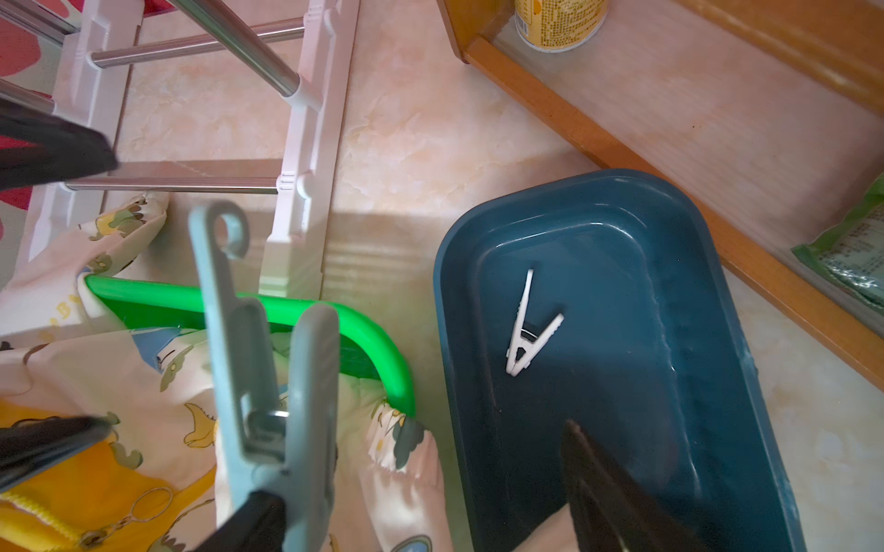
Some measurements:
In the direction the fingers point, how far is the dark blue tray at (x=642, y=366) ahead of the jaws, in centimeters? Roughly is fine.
11 centimeters

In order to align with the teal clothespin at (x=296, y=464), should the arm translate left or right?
Left

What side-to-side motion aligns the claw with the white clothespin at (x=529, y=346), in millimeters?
Right 66 millimeters

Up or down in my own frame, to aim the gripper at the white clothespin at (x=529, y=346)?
Down

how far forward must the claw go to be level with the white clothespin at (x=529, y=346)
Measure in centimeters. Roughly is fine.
13 centimeters

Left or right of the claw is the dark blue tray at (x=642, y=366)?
Right

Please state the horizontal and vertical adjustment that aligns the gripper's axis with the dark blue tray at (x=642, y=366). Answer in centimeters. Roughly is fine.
Right 14 centimeters, then down 8 centimeters

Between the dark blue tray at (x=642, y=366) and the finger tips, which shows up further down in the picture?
The finger tips

